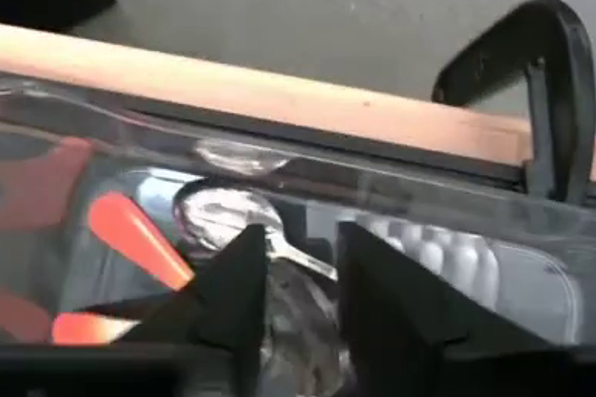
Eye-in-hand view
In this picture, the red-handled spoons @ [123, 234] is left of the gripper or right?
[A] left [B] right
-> [A] left
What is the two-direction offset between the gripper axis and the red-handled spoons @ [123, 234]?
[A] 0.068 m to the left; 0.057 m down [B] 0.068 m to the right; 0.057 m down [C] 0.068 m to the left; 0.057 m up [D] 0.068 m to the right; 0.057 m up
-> [A] 0.068 m to the left; 0.057 m down
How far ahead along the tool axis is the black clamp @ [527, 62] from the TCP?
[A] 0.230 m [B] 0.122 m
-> [B] 0.122 m
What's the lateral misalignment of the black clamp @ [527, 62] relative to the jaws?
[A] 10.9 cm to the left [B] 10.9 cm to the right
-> [B] 10.9 cm to the right
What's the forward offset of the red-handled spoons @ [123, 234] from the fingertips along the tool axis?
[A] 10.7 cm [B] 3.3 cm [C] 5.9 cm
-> [A] 10.7 cm
